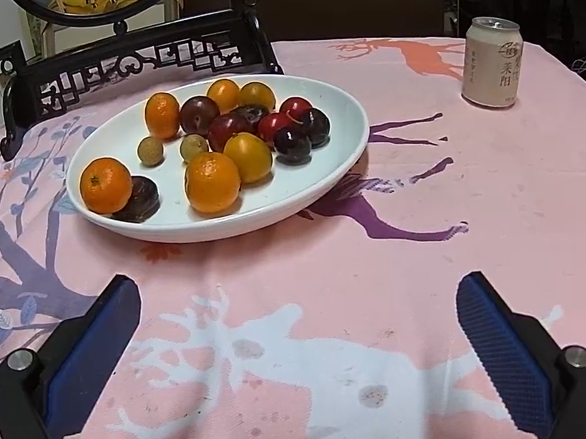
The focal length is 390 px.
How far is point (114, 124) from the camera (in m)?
0.356
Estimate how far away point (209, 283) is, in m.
0.220
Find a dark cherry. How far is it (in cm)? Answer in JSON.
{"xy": [291, 142], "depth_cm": 29.6}
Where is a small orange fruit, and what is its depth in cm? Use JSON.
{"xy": [107, 184], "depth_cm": 22.5}
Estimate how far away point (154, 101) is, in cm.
34.7
